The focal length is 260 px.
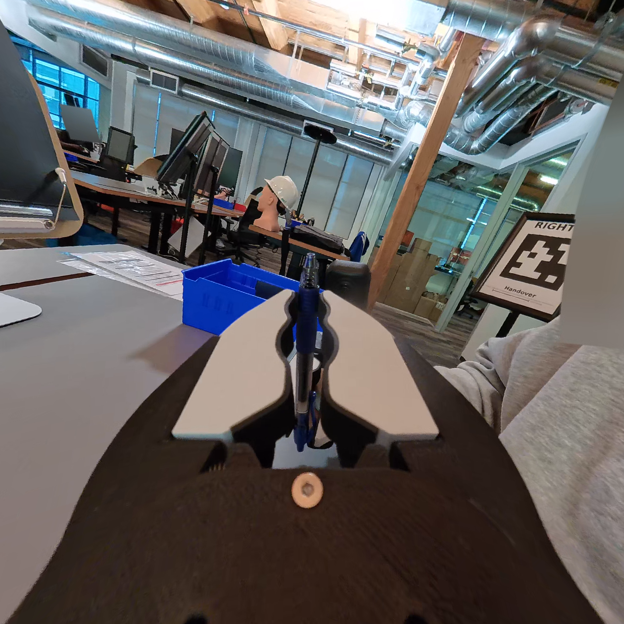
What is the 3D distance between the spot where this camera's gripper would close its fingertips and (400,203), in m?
3.010

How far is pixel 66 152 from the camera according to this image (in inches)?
139.89

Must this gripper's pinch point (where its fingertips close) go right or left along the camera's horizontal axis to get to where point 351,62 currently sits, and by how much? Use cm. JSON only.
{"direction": "right", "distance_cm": 56.6}

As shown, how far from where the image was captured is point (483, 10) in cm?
188.9

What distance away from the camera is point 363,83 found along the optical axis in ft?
13.280

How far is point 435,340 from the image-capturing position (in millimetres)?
3589

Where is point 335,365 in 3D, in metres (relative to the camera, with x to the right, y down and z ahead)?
(0.007, 0.017, 0.083)

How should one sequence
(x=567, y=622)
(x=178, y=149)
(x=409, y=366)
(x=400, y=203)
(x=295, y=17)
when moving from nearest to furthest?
(x=567, y=622) → (x=409, y=366) → (x=178, y=149) → (x=400, y=203) → (x=295, y=17)

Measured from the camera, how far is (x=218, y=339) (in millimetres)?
94

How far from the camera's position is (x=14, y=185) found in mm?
318

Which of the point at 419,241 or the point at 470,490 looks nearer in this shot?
the point at 470,490

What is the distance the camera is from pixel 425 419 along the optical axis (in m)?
0.067

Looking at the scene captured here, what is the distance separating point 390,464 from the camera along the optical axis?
0.206 ft

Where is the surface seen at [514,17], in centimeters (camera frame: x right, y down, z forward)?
(145.7, -212.1, 188.3)

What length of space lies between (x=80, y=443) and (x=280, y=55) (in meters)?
5.406

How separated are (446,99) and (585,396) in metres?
3.184

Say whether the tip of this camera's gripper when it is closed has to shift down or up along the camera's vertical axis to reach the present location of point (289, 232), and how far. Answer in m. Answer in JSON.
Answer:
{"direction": "up", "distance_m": 0.549}

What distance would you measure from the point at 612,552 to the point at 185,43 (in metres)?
6.242

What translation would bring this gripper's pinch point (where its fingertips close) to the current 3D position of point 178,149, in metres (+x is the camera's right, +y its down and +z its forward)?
(-0.512, -0.619, 0.866)

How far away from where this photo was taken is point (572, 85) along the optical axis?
195.0cm

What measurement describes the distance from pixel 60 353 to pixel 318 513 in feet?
1.412

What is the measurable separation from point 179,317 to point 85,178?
2.380m

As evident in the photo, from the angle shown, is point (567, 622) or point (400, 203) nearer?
point (567, 622)

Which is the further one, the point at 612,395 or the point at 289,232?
the point at 289,232

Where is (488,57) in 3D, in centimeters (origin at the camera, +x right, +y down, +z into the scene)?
(172.0, -247.9, 254.9)

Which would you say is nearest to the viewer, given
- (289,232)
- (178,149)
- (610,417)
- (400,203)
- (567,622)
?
(567,622)

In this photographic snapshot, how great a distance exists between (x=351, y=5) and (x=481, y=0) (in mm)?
930
